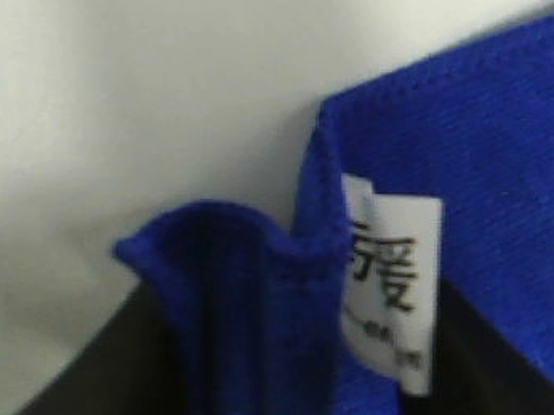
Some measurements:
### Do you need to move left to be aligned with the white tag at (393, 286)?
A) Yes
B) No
B) No

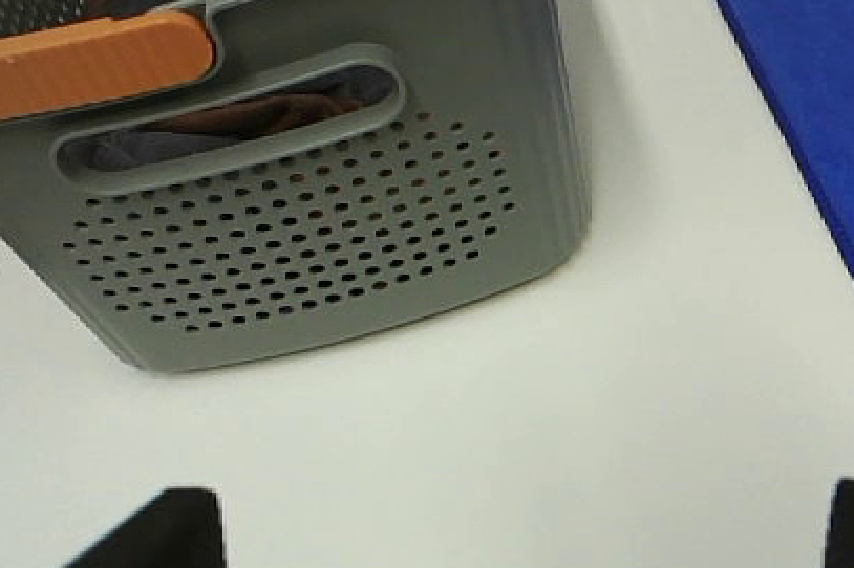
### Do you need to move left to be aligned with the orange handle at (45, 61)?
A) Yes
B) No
A) Yes

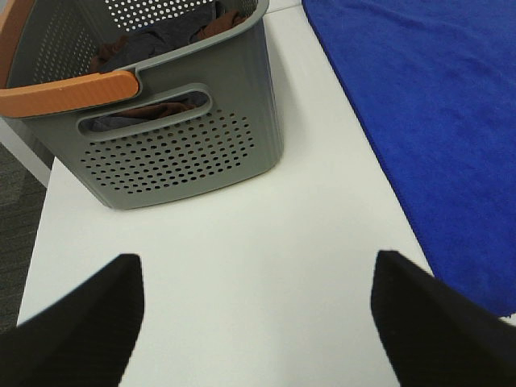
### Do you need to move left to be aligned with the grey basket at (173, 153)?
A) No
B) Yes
B) Yes

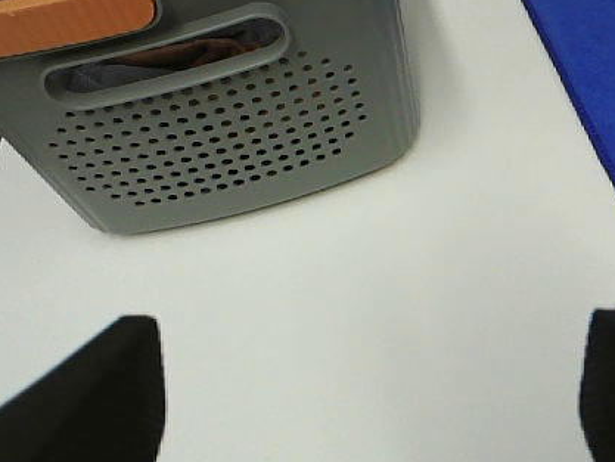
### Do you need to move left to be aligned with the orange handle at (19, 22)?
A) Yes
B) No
A) Yes

